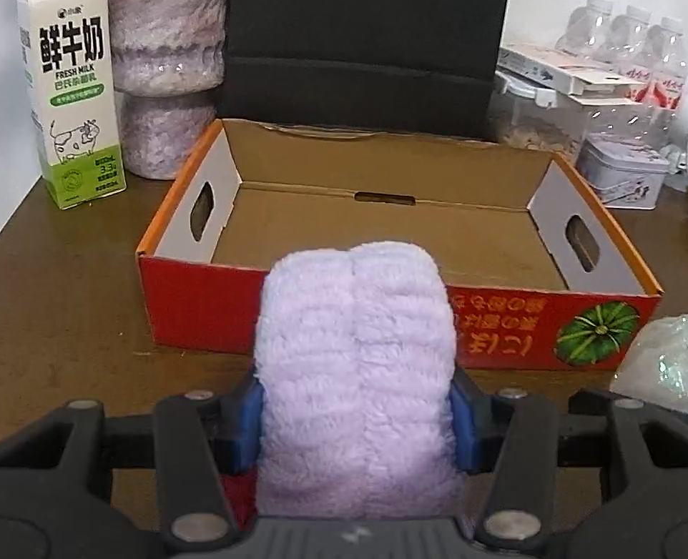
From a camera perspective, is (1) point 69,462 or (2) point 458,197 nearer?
(1) point 69,462

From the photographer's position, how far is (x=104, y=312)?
1.150ft

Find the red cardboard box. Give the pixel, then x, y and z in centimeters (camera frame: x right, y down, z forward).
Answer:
[201,304], at (-8.3, 1.5, 30.5)

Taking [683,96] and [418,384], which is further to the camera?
[683,96]

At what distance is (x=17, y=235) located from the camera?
1.352ft

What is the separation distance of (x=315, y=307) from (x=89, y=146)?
0.397m

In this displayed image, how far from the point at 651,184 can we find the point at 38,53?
648 mm

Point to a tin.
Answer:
(623,176)

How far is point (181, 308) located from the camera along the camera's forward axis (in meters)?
0.307

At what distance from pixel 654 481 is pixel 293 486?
8.0 centimetres

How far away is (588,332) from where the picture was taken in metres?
0.317

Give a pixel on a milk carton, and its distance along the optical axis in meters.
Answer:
(73, 80), 0.394 meters

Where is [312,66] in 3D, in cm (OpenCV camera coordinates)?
(-2.9, -19.5, 46.0)

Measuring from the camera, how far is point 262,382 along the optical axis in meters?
0.129

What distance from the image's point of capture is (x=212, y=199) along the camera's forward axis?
0.423 m

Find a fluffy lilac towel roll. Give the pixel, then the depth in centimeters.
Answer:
(355, 373), 12.4 centimeters

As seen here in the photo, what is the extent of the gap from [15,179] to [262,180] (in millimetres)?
374

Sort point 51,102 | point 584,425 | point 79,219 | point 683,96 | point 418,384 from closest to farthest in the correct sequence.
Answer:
point 584,425 → point 418,384 → point 51,102 → point 79,219 → point 683,96

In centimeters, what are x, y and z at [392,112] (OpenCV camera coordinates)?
(4.6, -15.9, 49.1)

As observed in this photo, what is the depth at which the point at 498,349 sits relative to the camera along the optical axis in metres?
0.326

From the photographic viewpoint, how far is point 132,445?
9.5cm
